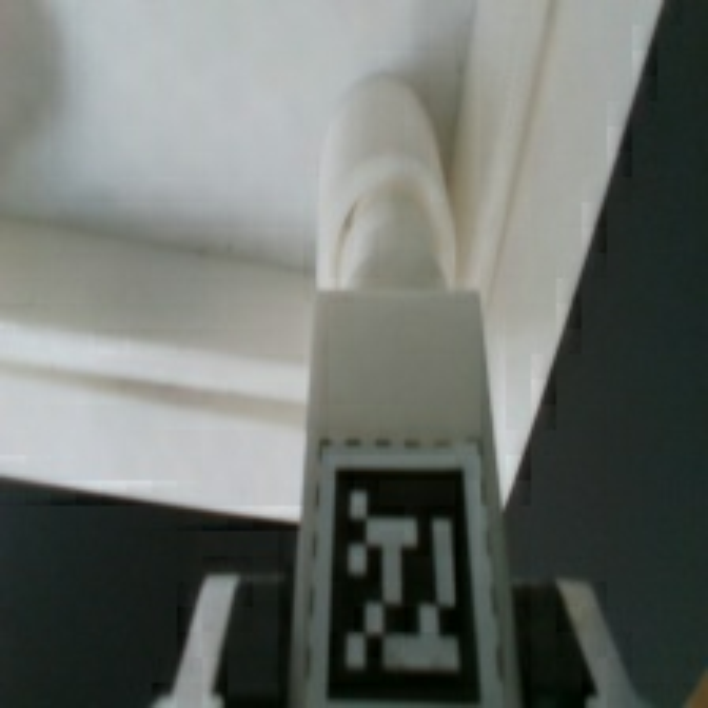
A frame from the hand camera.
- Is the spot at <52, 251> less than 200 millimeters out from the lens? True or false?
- True.
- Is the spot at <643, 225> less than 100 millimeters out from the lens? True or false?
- False.
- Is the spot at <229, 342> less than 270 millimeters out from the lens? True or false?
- True.
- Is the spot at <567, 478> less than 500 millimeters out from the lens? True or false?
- True.
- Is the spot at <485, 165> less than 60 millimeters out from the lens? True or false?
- False.
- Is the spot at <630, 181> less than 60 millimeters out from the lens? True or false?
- False.
